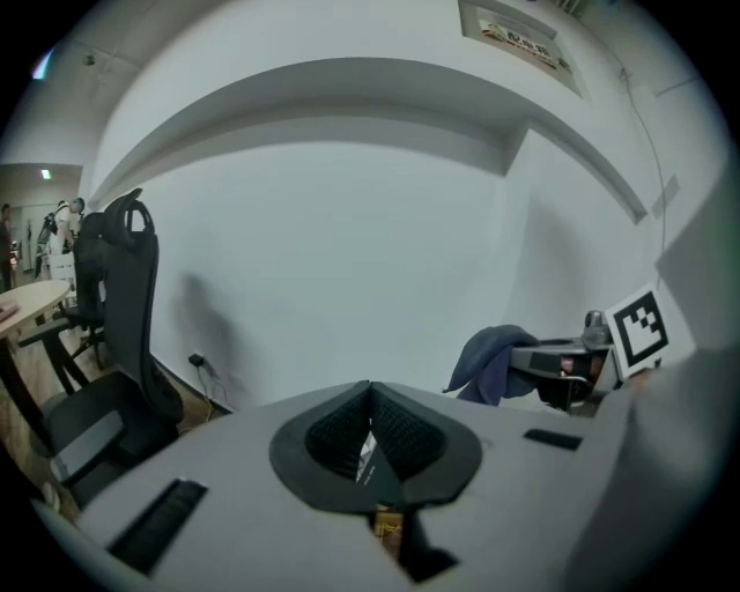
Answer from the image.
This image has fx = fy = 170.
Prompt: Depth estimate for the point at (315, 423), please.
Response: approximately 0.061 m

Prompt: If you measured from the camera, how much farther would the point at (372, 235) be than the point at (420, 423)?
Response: approximately 0.374 m

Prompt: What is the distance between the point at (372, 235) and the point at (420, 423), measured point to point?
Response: approximately 0.430 m

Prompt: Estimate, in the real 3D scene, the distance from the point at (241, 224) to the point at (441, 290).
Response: approximately 0.648 m

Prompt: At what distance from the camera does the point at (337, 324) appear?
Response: approximately 0.515 m

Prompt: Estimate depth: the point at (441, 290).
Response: approximately 0.454 m

